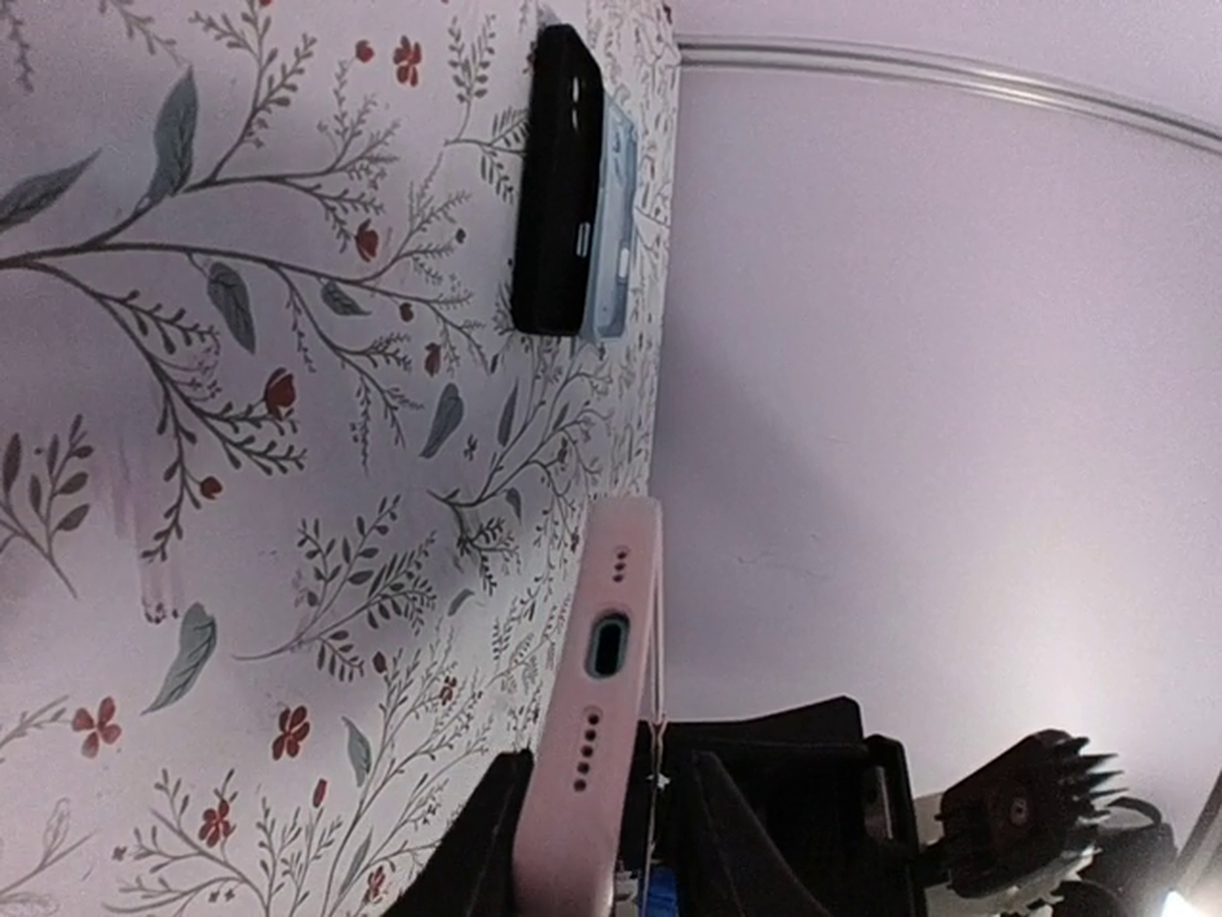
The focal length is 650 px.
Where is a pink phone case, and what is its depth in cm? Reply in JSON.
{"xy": [566, 841], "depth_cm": 6.5}
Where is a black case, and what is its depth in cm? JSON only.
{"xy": [558, 205], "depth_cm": 29.9}
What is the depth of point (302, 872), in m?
0.158
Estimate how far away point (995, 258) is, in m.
0.601
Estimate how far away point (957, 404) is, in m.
0.636
